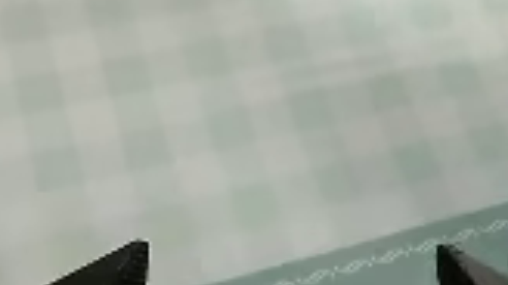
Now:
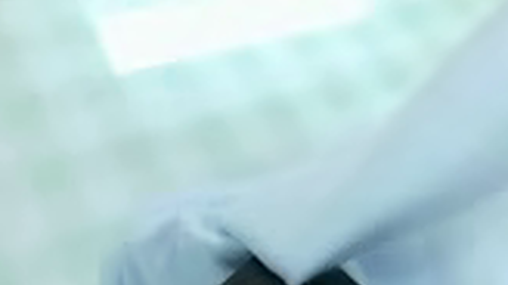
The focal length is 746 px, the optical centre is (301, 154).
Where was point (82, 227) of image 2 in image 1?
[258, 164]
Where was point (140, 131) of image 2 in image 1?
[322, 71]
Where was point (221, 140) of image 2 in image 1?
[401, 87]
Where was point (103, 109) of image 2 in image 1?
[288, 46]
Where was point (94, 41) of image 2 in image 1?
out of view
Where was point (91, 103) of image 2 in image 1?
[276, 39]
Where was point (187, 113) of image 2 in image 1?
[369, 55]
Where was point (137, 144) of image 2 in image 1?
[317, 84]
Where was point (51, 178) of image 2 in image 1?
[233, 112]
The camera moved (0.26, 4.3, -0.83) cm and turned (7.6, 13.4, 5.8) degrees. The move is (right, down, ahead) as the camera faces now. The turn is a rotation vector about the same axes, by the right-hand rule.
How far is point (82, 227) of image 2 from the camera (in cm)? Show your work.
Match in image 1: (258, 164)
Lens distortion: small
Corrected for the turn = (258, 164) rotated by (-7.6, -13.4, -5.8) degrees = (82, 280)
Shift in y = 280 - 227 = 53 px
Pixels from centre = 280 - 154 = 126 px
Depth = (focal length * move down - pixels from centre * move ahead) / shift = (746 * 4.3 - 126 * (-0.83)) / 53 = (3207.8 - (-104.58)) / 53 = 3312.38 / 53 = 62.5 cm
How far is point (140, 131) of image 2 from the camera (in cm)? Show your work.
Match in image 1: (322, 71)
Lens distortion: small
Corrected for the turn = (322, 71) rotated by (-7.6, -13.4, -5.8) degrees = (142, 177)
Shift in y = 177 - 131 = 46 px
Pixels from centre = 177 - 154 = 23 px
Depth = (focal length * move down - pixels from centre * move ahead) / shift = (746 * 4.3 - 23 * (-0.83)) / 46 = (3207.8 - (-19.09)) / 46 = 3226.89 / 46 = 70.1 cm
